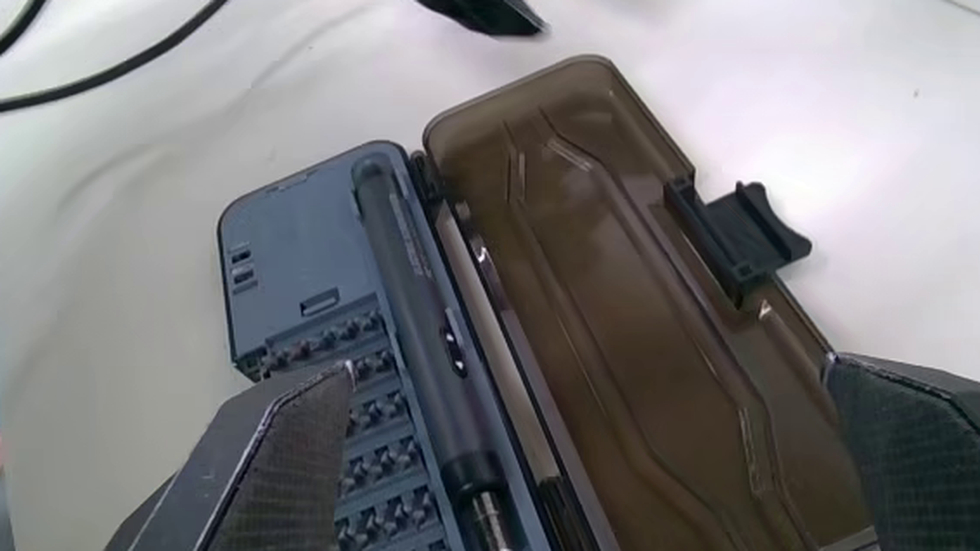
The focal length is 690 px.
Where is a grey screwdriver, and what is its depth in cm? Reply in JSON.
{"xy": [471, 472], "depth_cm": 18.4}
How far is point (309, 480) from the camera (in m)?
0.080
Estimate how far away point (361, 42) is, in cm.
33.1
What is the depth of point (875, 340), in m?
0.195
